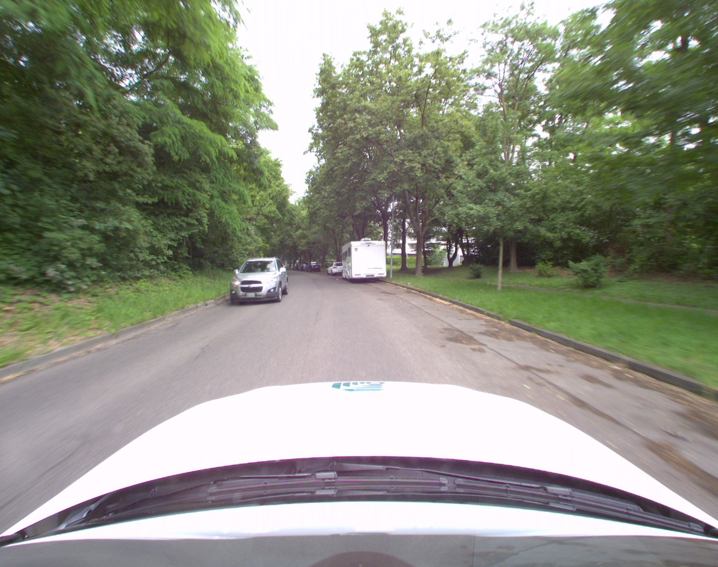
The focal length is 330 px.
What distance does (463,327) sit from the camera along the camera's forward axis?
293 inches

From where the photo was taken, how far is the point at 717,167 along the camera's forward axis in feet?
17.3

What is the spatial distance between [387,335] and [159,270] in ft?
32.6

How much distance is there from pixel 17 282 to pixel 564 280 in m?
21.2

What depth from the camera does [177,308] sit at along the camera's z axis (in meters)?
9.59

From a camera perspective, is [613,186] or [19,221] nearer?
[613,186]

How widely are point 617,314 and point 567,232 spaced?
1483cm

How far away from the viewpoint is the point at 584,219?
22.0 meters

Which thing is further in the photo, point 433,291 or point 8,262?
point 433,291

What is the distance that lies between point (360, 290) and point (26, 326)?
480 inches

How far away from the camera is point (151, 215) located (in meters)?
12.3

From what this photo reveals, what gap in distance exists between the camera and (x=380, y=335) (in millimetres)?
6746

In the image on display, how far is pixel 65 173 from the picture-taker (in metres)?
8.09

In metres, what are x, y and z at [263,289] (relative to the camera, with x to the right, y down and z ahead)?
(-3.60, 0.19, 12.23)

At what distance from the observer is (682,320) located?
624 centimetres

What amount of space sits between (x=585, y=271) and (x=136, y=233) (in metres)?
17.9

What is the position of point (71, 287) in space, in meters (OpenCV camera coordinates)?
(-6.90, 0.09, 7.71)

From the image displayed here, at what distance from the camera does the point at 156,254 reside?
11.6 metres

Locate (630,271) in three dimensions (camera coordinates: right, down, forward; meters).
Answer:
(12.32, -0.60, 15.02)

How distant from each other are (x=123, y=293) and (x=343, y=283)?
13.5 metres

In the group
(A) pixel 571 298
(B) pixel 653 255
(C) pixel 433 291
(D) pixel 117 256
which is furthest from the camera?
(B) pixel 653 255

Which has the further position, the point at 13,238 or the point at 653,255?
the point at 653,255

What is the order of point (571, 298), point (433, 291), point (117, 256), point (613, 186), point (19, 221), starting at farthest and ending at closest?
point (433, 291) → point (117, 256) → point (571, 298) → point (19, 221) → point (613, 186)
